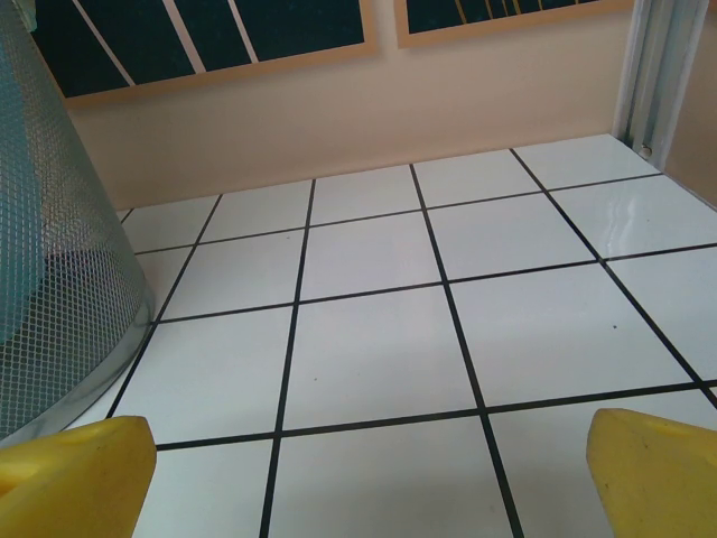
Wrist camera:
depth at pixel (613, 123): 18.3 in
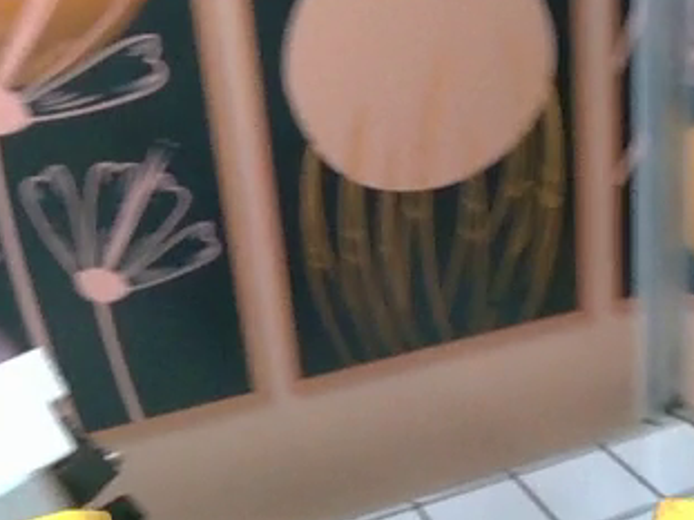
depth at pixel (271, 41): 28.9 in
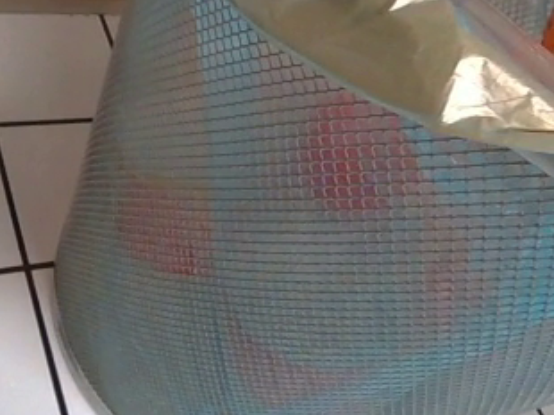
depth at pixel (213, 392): 10.6 in
